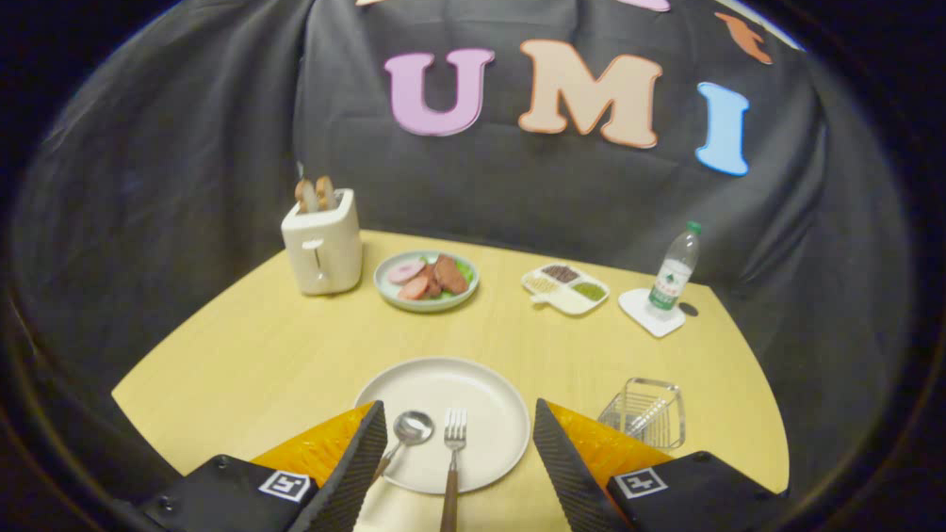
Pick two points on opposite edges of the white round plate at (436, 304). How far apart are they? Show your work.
Real size ≈ 21.5 cm
Opposite edges: (374, 281), (479, 281)
Size in the image = 479 - 374 = 105 px
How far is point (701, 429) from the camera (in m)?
0.302
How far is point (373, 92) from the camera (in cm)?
69.2
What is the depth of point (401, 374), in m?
0.390
